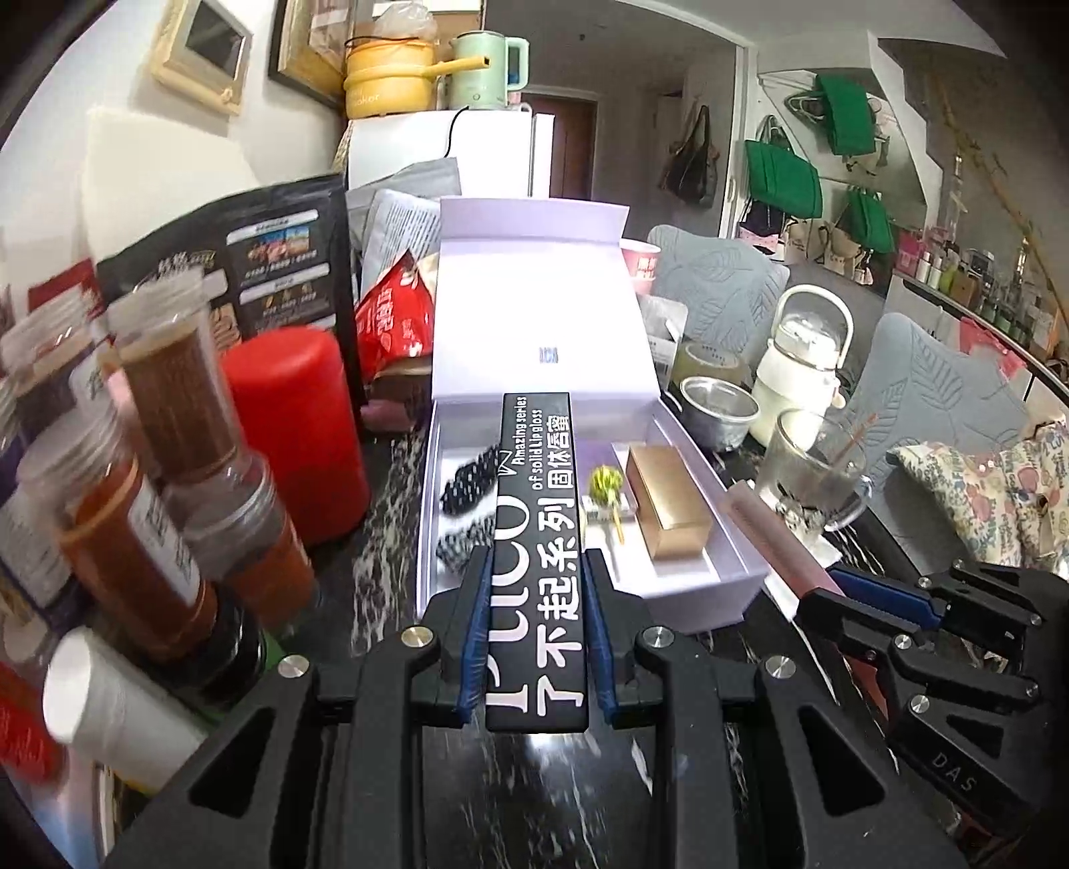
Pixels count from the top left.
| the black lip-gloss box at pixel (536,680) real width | 24 mm. |
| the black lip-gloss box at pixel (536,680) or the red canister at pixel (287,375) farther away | The red canister. |
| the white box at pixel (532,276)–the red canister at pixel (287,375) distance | 295 mm. |
